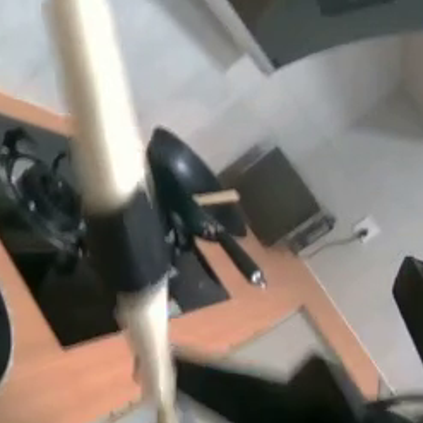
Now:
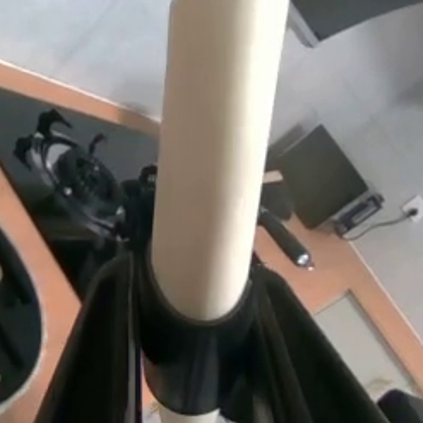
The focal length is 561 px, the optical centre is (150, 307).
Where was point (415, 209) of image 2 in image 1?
[365, 230]
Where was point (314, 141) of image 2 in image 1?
[270, 162]
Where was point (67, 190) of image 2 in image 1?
[31, 205]
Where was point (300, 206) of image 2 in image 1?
[256, 224]
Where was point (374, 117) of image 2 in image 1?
[328, 141]
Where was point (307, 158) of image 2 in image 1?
[263, 178]
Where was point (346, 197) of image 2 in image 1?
[301, 217]
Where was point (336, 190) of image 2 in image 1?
[291, 210]
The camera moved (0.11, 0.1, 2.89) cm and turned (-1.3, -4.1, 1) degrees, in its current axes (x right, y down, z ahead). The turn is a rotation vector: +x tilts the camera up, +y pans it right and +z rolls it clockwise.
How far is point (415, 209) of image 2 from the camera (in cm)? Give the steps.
Match in image 1: (365, 230)
Lens distortion: small
With the camera's turn undone = (365, 230) rotated by (1.3, 4.1, -1) degrees = (412, 210)
Shift in x = 412 − 415 = -3 px, too small to triangulate
Depth ≈ 167.4 cm
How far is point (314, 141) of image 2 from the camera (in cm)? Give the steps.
Match in image 1: (270, 162)
Lens distortion: small
With the camera's turn undone = (270, 162) rotated by (1.3, 4.1, -1) degrees = (311, 143)
Shift in x = 311 − 314 = -3 px, too small to triangulate
Depth ≈ 162.2 cm
